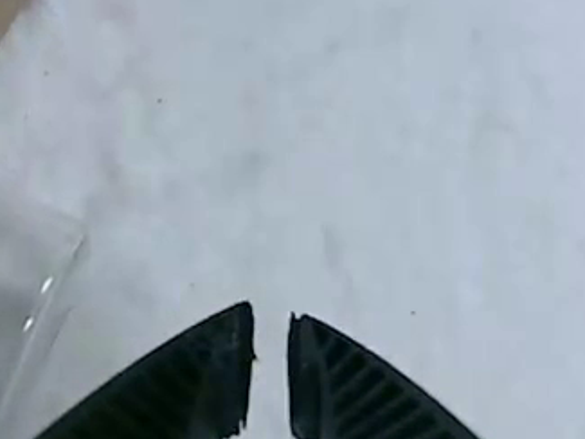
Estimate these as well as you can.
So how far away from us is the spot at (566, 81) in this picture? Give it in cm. 25.6 centimetres.
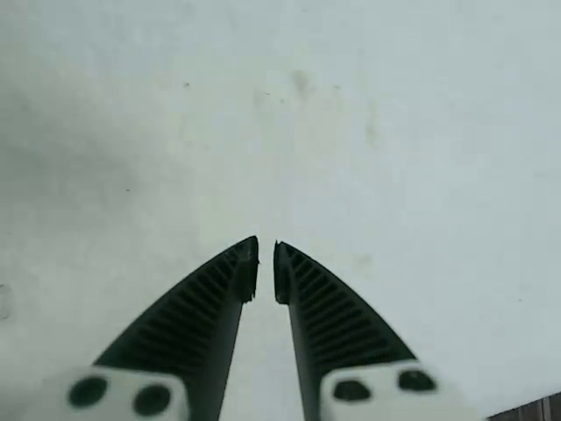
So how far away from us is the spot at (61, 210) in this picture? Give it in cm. 24.1 centimetres.
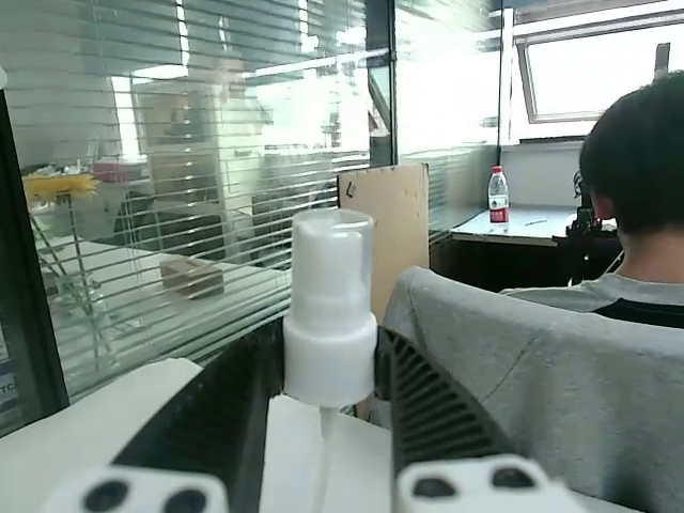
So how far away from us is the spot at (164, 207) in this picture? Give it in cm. 80.9 centimetres.
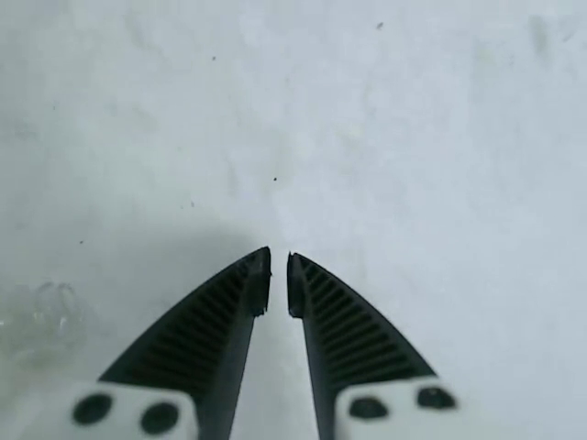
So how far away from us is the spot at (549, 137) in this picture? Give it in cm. 19.9 centimetres.
